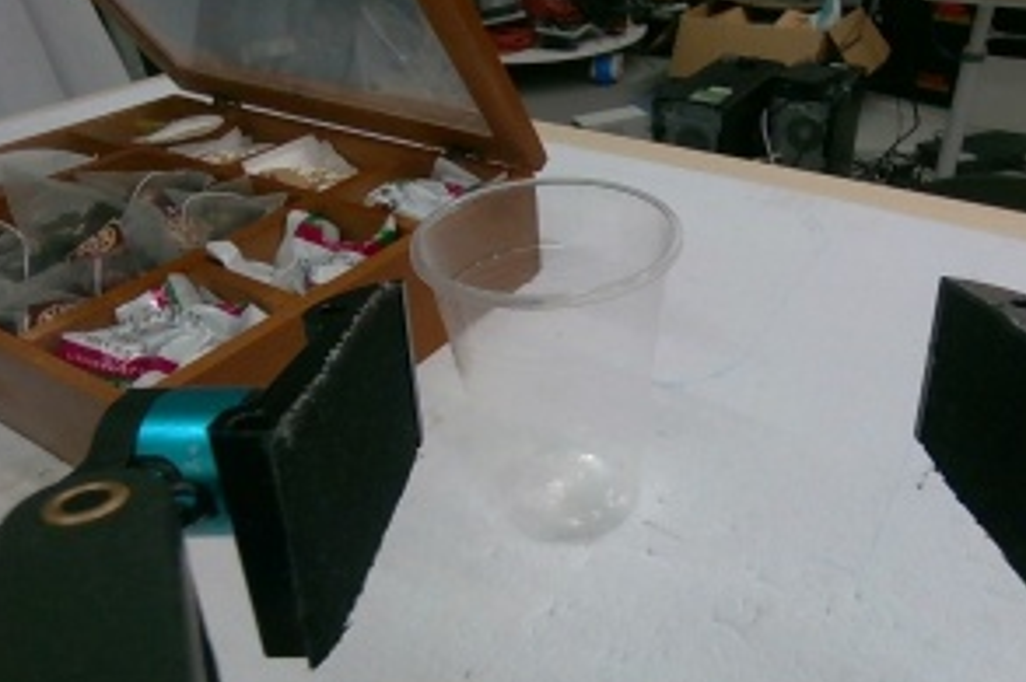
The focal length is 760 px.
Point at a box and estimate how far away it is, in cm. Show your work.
Position in the image: (740, 26)
Edges: (676, 35), (876, 31)
Span in pixels = √((876 - 676)² + (35 - 31)²) = 200 px
True span ≈ 66.2 cm
Distance = focal length × true span / span in pixels = 760 × 66.2 / 200 = 251.6 cm
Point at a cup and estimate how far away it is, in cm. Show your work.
Position in the image: (544, 257)
Edges: (501, 509), (557, 178)
Span in pixels = √((557 - 501)² + (509 - 178)²) = 336 px
True span ≈ 10.2 cm
Distance = focal length × true span / span in pixels = 760 × 10.2 / 336 = 23.1 cm
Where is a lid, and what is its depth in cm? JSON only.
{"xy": [334, 36], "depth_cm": 33.2}
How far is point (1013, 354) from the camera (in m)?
0.092
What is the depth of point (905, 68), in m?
2.719
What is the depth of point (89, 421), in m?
0.228
